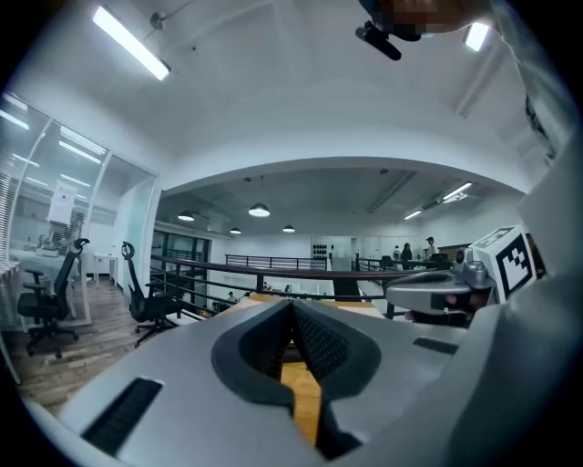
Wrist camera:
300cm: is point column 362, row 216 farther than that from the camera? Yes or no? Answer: yes
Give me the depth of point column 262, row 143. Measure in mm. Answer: 1545mm
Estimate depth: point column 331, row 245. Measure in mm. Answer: 5982mm
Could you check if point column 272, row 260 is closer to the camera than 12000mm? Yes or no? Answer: yes
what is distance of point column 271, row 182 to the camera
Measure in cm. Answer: 366.0cm
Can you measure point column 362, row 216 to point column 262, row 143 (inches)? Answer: 209.3in
